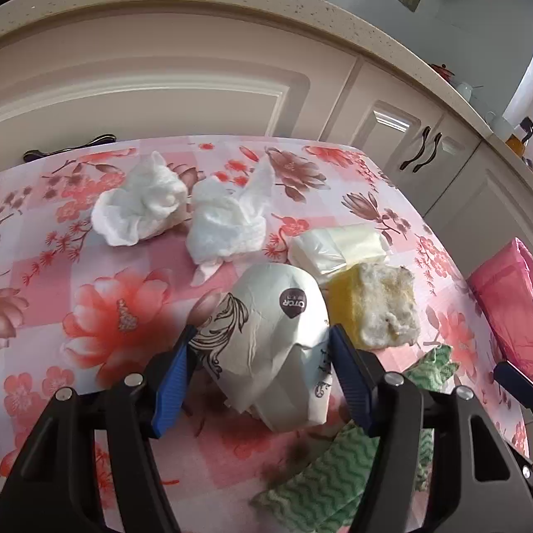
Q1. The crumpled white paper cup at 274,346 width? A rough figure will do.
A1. Roughly 2 inches.

